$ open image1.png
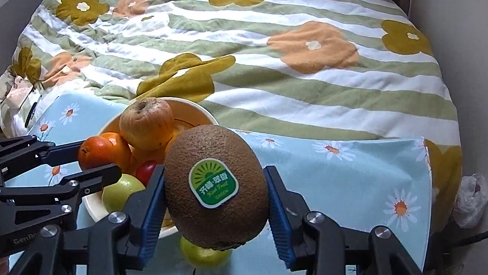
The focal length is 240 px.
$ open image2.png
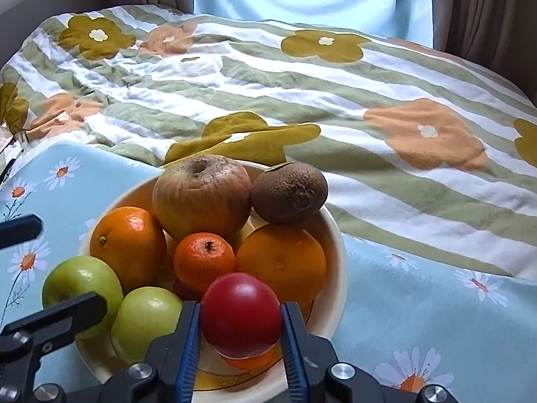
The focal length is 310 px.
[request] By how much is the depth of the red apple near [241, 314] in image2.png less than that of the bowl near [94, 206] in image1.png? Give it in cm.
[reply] 14.8 centimeters
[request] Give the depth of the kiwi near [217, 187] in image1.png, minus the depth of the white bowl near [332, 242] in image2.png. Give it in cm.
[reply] -11.0 centimeters
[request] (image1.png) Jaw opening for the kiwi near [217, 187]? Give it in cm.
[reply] Approximately 4.5 centimeters
